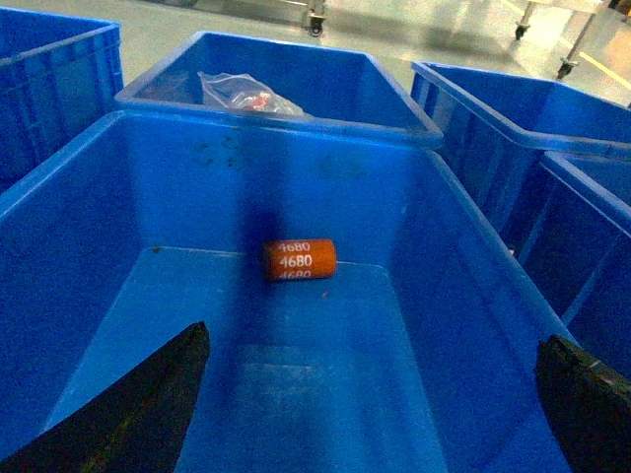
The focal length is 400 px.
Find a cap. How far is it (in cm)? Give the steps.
Position in the image: (299, 261)
Opposite edges: (263, 261), (336, 257)
Size in pixels = √((336 − 263)² + (261 − 257)²) = 73 px
Actual size ≈ 8.2 cm
Distance = focal length × actual size ÷ size in pixels = 400 × 8.2 ÷ 73 = 44.9 cm
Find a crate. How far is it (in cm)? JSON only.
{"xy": [58, 226], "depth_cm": 28.3}
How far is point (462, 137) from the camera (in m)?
0.620
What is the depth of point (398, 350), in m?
0.399
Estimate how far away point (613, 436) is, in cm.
7.8
